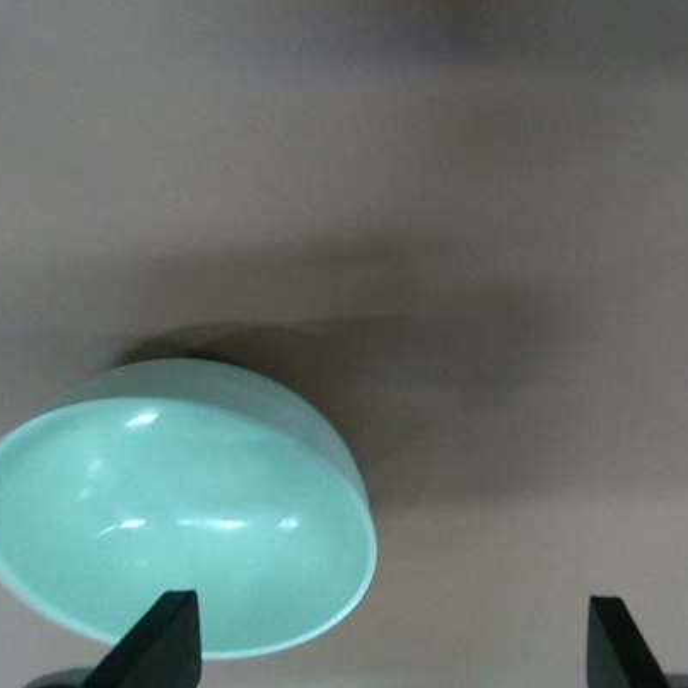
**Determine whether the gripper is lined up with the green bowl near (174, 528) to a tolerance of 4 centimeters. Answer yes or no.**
No.

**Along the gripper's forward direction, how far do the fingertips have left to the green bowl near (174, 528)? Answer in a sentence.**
The forward distance from the fingertips along the tool axis to the green bowl near (174, 528) is 11.4 centimeters.

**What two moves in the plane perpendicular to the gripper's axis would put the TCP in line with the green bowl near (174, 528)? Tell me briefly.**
It's 10.2 centimeters to the left and 2.1 centimeters down.

